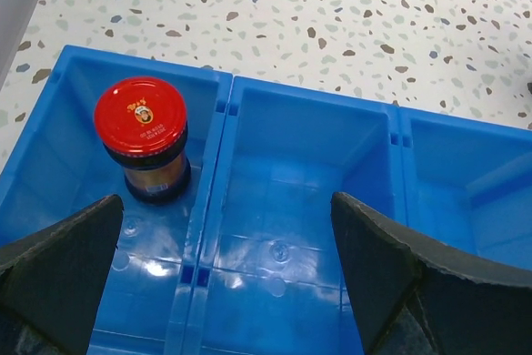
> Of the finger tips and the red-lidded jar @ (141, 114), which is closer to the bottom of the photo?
The finger tips are closer to the bottom edge than the red-lidded jar @ (141, 114).
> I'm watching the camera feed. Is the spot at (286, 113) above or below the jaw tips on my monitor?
In the 2D image, the spot at (286, 113) is above the jaw tips.
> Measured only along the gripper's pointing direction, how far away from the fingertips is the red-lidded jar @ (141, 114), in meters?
0.106 m from the fingertips.
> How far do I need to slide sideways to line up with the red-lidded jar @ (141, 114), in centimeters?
Something like 6.8 cm to the left.
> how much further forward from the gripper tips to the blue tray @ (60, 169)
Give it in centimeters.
Around 11.1 cm forward.
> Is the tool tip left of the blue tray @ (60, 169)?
No.
